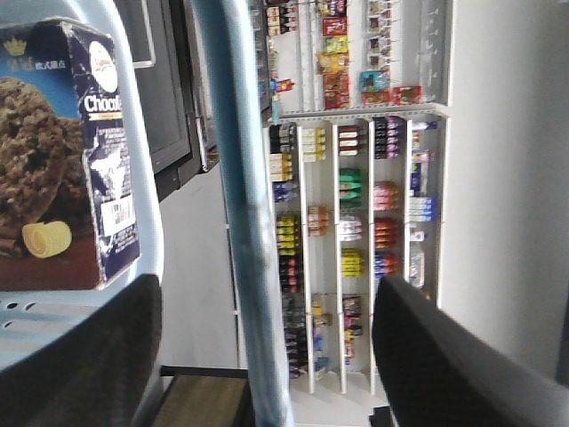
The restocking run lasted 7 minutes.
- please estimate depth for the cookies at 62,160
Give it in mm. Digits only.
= 204
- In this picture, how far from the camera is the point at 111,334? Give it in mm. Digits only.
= 84
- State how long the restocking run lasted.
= The restocking run lasted 7 minutes.
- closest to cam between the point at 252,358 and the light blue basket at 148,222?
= point at 252,358
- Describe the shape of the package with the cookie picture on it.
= A rectangular box
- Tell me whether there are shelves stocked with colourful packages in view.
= Yes, there are white shelves stocked with colourful packages.
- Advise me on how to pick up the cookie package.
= Grip it gently by its opposite sides so the cardboard isn't crushed and the contents don't break.
